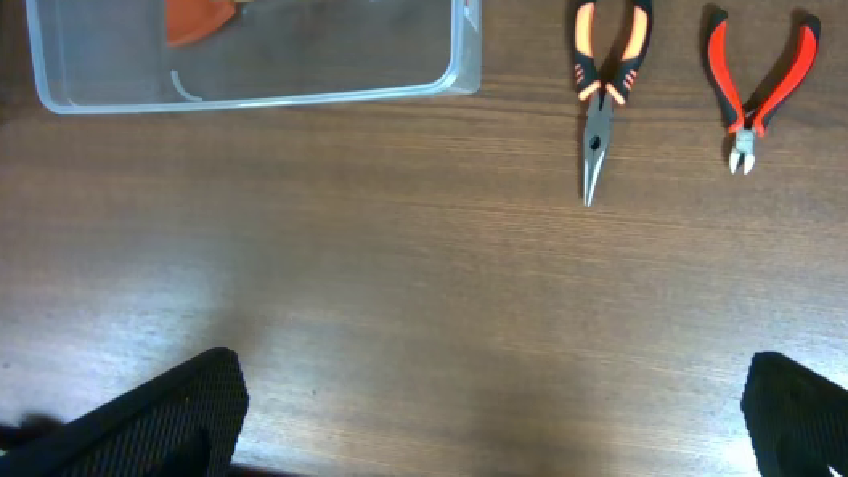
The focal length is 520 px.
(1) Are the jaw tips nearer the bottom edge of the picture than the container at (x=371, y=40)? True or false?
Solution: true
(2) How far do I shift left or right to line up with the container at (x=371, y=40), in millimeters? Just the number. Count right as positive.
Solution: -100
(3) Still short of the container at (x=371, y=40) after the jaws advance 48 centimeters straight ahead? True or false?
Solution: false
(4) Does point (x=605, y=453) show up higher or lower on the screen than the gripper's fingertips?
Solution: lower
